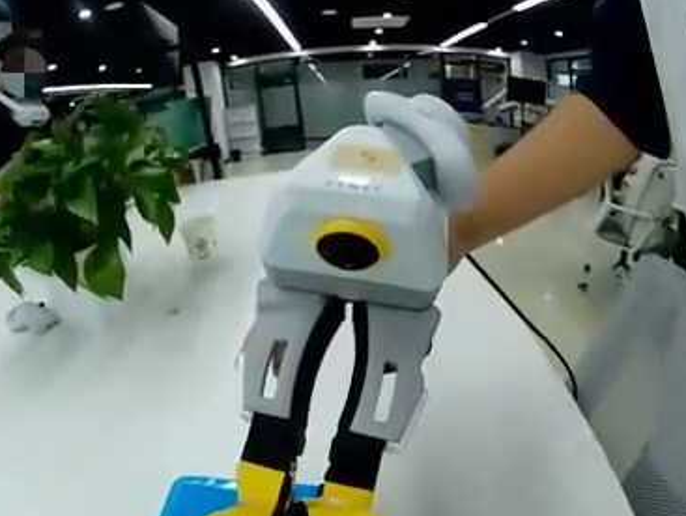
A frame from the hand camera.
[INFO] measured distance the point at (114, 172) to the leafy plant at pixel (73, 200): 0.072 meters
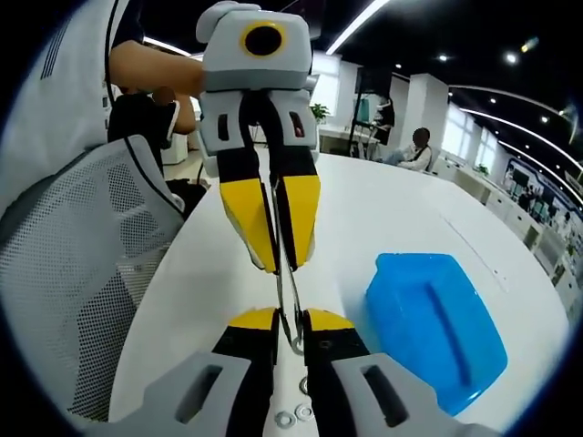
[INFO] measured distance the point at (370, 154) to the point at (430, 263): 2.334 meters
